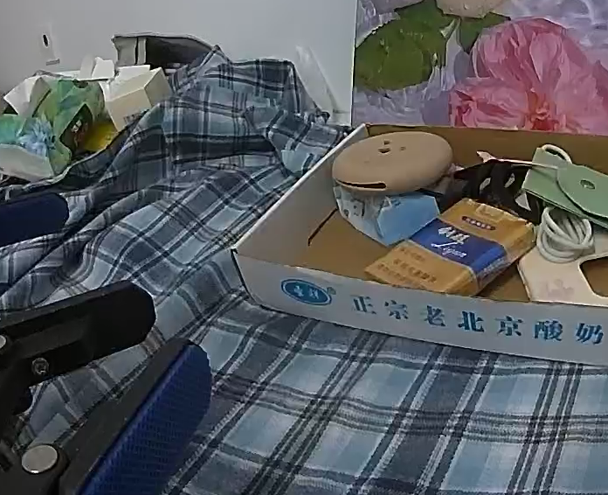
* **camera depth of the point at (495, 359) (meters):** 0.226
* **depth at the point at (345, 475) (meters):** 0.196
* **excess range of the point at (93, 93) relative to the point at (40, 396) (meters):** 0.326
* **the point at (55, 455) camera distance (meters):** 0.074
* **the point at (435, 106) observed depth (meters):** 0.430
* **the point at (196, 85) depth value (meters):** 0.508
